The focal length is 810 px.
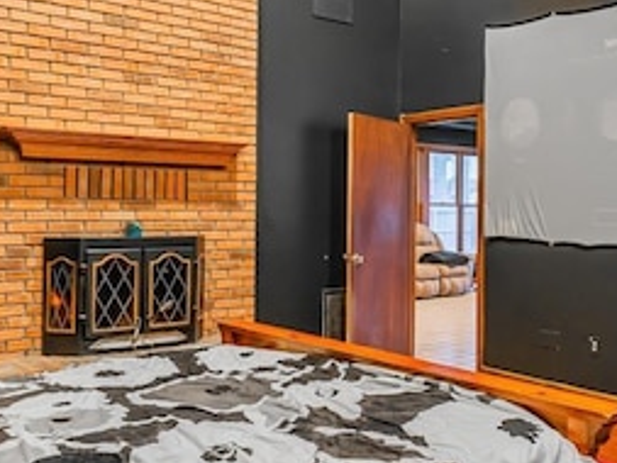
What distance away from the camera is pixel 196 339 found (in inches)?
206

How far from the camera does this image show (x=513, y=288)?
551 cm

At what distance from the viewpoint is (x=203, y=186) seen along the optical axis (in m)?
5.44

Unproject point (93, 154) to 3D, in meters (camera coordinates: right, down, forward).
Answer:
(-1.24, -0.46, 4.96)

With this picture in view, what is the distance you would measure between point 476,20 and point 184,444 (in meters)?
4.52

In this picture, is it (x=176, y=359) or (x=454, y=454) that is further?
(x=176, y=359)

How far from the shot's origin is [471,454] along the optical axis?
188cm

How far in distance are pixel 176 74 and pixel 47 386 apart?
306 centimetres

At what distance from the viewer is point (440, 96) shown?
239 inches

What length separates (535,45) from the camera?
527 cm

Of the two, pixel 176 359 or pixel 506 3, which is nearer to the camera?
pixel 176 359

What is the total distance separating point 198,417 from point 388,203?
3993 mm

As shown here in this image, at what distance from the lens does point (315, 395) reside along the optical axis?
2.40 metres

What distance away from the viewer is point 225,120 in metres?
5.54

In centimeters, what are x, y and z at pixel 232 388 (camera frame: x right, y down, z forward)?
(-22, 48, 252)

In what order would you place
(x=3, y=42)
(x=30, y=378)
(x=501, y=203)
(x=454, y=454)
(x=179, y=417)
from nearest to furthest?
(x=454, y=454) < (x=179, y=417) < (x=30, y=378) < (x=3, y=42) < (x=501, y=203)

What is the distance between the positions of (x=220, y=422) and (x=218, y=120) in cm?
360

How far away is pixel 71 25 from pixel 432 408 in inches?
143

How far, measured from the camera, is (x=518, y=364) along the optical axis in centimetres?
549

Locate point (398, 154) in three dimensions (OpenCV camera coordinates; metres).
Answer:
(0.71, -0.59, 6.14)

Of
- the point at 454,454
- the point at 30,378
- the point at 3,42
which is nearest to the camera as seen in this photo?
the point at 454,454

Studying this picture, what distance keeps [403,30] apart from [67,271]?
320 centimetres

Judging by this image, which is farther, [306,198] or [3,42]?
[306,198]
